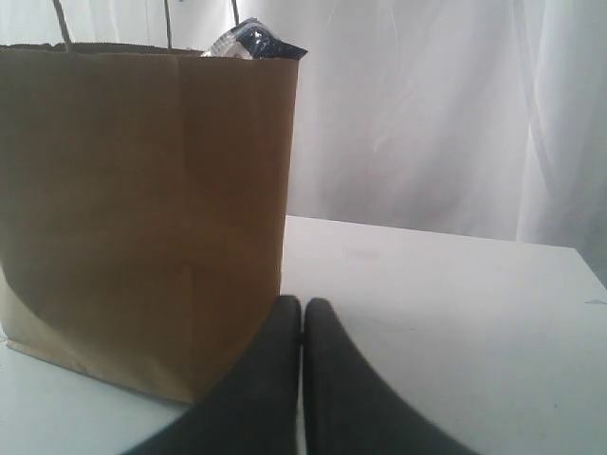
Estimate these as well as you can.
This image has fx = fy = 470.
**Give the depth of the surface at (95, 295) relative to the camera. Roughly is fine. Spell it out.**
Thirty-seven centimetres

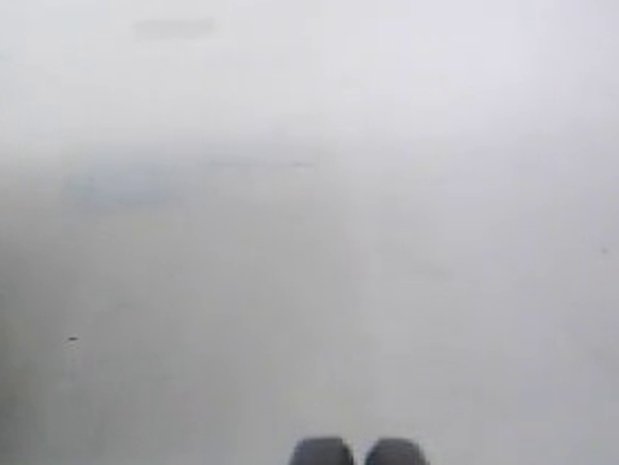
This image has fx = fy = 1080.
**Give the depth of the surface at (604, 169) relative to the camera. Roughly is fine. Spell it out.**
Fifty-one centimetres

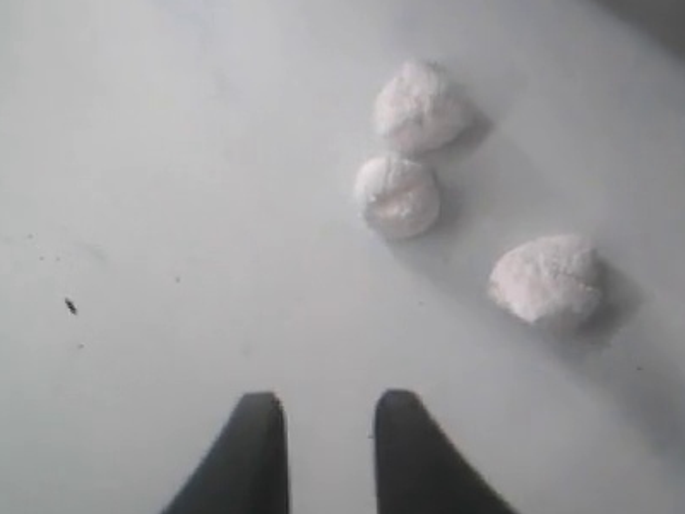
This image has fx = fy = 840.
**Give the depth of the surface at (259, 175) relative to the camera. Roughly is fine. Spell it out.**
Twenty centimetres

